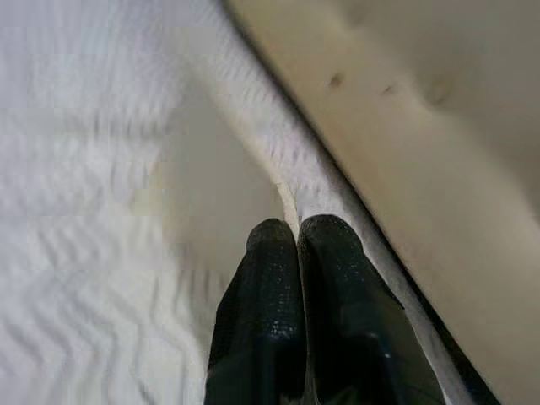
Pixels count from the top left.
[request] please estimate depth for the spot at (153, 246)
[reply] 10.8 in.
[request] Is the spot at (24, 133) nearer than 30 in to the camera or not? Answer yes or no.
[reply] Yes.
[request] How far does the camera sit from the spot at (263, 85)?
[reply] 19.9 in.
[request] Could you estimate how far the spot at (431, 242) is from the camera?
[reply] 13.8 in.
